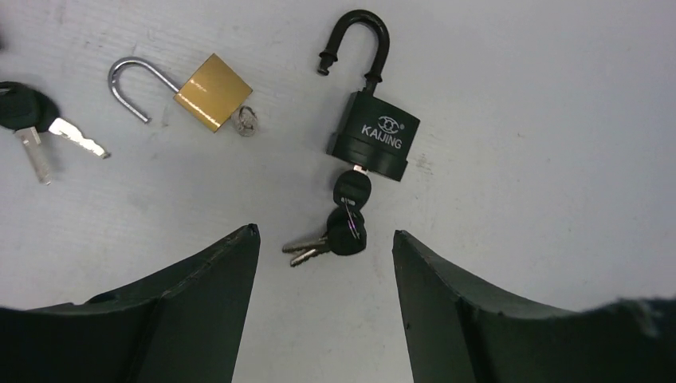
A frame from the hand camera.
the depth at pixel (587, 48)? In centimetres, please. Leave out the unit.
31.2
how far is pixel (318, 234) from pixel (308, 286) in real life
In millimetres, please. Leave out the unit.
46
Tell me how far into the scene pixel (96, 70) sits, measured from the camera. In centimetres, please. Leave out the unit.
19.5
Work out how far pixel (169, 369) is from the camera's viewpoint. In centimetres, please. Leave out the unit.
7.4
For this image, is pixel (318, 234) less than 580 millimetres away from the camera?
Yes
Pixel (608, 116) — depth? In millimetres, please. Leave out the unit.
344
